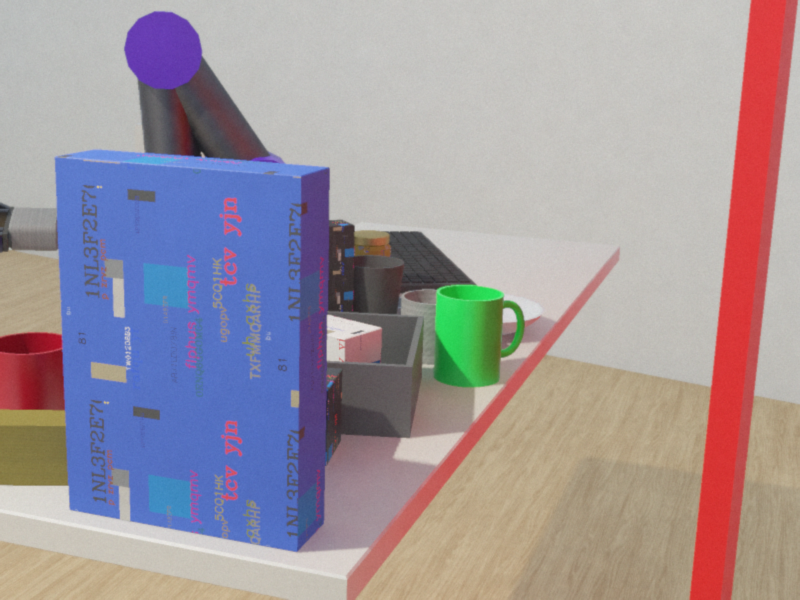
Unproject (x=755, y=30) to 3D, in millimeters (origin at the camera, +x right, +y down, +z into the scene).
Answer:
(210, -160, 679)

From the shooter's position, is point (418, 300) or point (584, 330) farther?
point (584, 330)

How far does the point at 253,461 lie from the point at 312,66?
13.522 feet

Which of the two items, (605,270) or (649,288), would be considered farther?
(649,288)

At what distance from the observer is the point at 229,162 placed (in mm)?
889

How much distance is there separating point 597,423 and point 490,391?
2.545 m

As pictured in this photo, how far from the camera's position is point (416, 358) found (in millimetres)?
1205

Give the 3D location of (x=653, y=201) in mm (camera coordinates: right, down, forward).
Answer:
(923, -358, 4173)

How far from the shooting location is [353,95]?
4.774 m

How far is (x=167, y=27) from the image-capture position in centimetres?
132.5

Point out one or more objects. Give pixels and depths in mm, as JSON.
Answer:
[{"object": "box", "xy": [195, 342], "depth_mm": 889}]

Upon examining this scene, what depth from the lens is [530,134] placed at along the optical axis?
14.375ft

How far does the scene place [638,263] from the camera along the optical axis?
424.9 centimetres

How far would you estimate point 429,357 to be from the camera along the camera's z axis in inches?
54.91

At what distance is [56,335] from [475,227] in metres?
3.507

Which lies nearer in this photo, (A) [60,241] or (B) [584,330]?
(A) [60,241]

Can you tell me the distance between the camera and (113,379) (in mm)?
921

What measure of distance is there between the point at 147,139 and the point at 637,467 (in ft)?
7.772
